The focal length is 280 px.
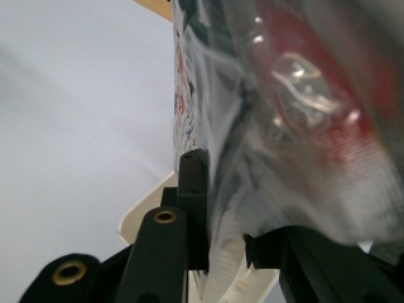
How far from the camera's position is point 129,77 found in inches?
17.69

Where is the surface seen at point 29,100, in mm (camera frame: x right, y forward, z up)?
(-258, 404, 77)

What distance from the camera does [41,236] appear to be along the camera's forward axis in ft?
1.003

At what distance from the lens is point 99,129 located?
390 millimetres

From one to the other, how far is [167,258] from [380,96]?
0.064 meters

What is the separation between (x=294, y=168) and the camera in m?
0.073

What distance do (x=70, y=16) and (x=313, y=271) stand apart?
60.6 centimetres

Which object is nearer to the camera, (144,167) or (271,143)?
(271,143)

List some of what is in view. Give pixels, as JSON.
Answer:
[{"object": "film", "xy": [283, 126]}]

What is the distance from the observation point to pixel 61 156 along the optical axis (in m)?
0.361

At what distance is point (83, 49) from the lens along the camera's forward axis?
0.473m

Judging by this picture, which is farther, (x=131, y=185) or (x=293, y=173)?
(x=131, y=185)

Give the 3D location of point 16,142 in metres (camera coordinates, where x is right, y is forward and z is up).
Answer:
(-0.251, 0.365, 0.013)

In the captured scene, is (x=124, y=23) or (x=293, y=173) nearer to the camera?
(x=293, y=173)

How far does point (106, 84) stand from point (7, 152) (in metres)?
0.169

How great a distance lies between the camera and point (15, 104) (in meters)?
0.397

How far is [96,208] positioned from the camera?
32.9 centimetres

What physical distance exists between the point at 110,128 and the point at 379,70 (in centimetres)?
37.0
